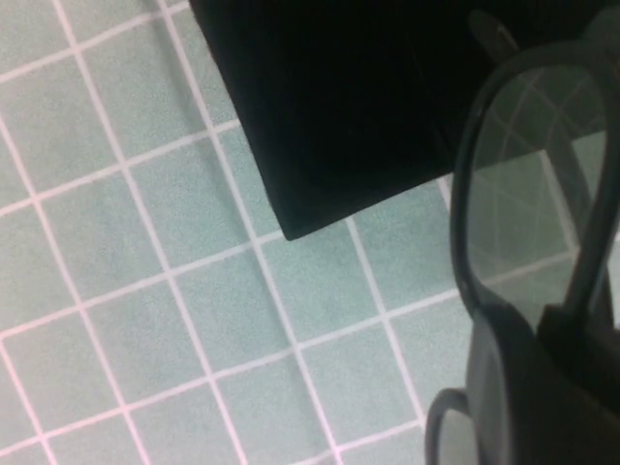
Q1. What's the distance to pixel 364,136 from the camera position? Measure in centimetres. Format: JSON
A1. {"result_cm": 22}

Q2. Find the distance between pixel 425,228 and the camera. Measure in centimetres. Format: JSON
A2. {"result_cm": 24}

Q3. depth of pixel 296,418
Measure in centimetres. Format: JSON
A3. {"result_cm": 26}

Q4. From this vantage point, how far off is pixel 140,20? Measure in centimetres. Format: JSON
A4. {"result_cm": 23}

Q5. What distance is there between pixel 425,228 and pixel 140,20? Measure in centimetres. Format: JSON
A5. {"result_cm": 14}

Q6. Does pixel 32,442 fall at a range of less than 13 cm from the camera? Format: JSON
A6. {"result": false}

Q7. Measure how far pixel 59,309 and pixel 296,418 are from each other. Measure in centimetres. Format: JSON
A7. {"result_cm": 11}

Q8. How much is the distance from pixel 364,136 to pixel 32,442? Measure in centimetres. Format: JSON
A8. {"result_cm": 19}

